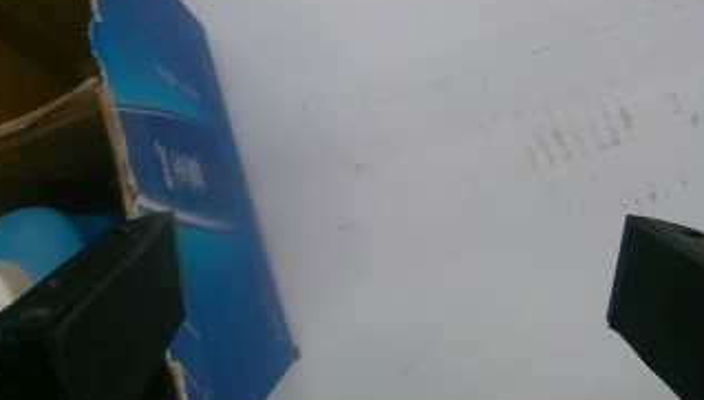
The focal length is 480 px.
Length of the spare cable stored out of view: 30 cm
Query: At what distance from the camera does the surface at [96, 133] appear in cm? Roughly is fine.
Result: 21 cm from the camera.
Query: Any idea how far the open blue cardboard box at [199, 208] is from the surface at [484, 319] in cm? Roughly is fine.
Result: It comes to 19 cm.
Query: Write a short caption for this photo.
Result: Gripper above a white surface
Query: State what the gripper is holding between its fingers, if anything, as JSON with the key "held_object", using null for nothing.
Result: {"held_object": null}
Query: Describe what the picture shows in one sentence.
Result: Two dark gripper fingers are seen over a scuffed white surface, with an open blue cardboard box on the left that has a blue and white object inside.
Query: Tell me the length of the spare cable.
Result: The spare cable is 30 cm long.
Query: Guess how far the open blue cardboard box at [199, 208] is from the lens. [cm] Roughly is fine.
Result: Roughly 22 cm.
